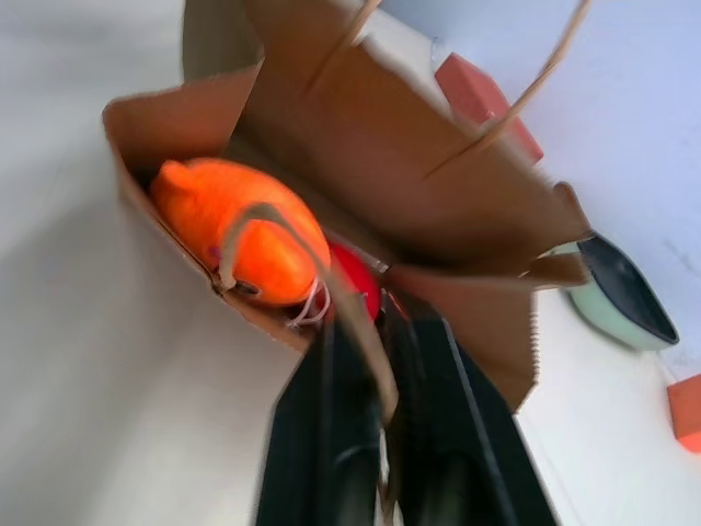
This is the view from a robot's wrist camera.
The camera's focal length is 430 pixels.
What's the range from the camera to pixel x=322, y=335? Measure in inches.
roughly 2.8 inches
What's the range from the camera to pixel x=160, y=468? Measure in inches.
roughly 6.6 inches
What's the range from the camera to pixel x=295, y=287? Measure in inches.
roughly 7.3 inches
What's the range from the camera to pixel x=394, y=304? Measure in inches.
roughly 3.1 inches
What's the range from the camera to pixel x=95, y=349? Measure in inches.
roughly 7.1 inches
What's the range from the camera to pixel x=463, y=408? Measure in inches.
roughly 2.4 inches
